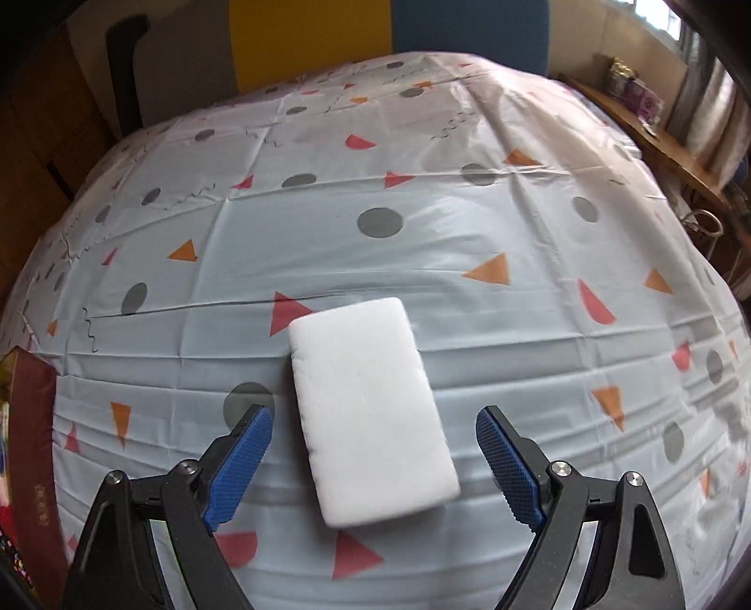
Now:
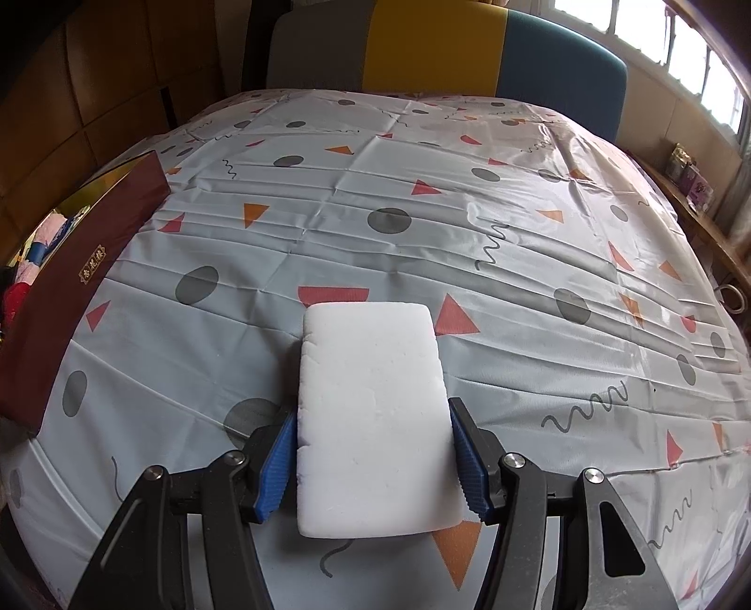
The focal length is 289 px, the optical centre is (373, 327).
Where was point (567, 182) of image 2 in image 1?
[505, 178]
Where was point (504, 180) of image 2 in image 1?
[410, 222]
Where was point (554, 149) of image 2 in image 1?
[479, 121]
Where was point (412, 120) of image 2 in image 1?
[283, 132]
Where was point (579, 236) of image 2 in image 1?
[535, 302]
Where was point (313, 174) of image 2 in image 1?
[159, 324]
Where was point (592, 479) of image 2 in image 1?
on the gripper
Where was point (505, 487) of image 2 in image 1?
on the gripper
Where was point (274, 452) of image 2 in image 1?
on the gripper
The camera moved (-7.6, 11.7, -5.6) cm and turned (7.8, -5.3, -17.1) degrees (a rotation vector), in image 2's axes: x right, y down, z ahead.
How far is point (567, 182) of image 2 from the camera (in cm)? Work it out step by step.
Match in image 1: (505, 178)
Lens distortion: too large to triangulate
Estimated depth: about 25.5 cm
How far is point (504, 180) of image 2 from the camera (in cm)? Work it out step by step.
Match in image 1: (410, 222)
Lens distortion: too large to triangulate
Estimated depth: about 24.6 cm
